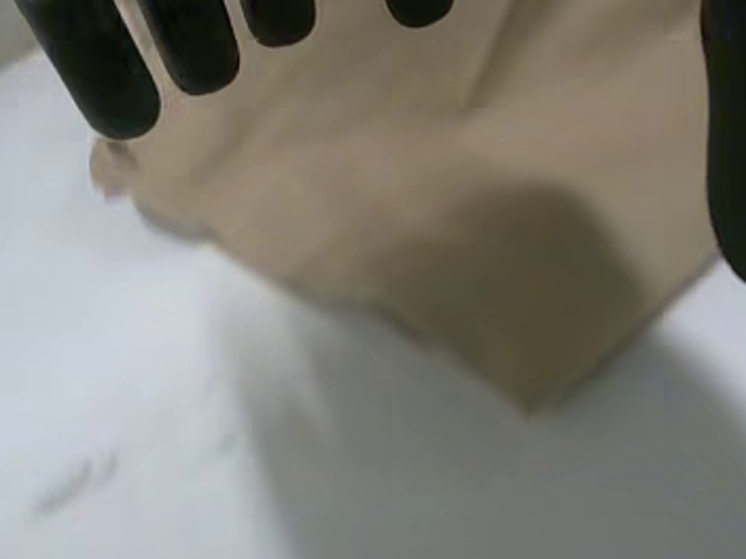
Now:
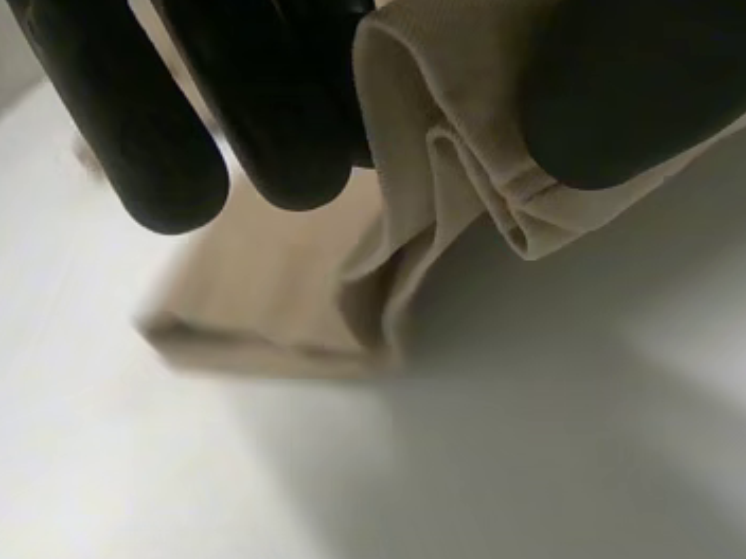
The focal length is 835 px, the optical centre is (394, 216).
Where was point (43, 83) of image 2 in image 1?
out of view
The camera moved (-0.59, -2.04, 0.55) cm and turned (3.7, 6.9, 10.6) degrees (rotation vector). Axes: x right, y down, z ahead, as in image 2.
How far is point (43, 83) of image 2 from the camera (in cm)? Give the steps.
In image 1: out of view, so can't triangulate
Estimated depth ≈ 68.9 cm
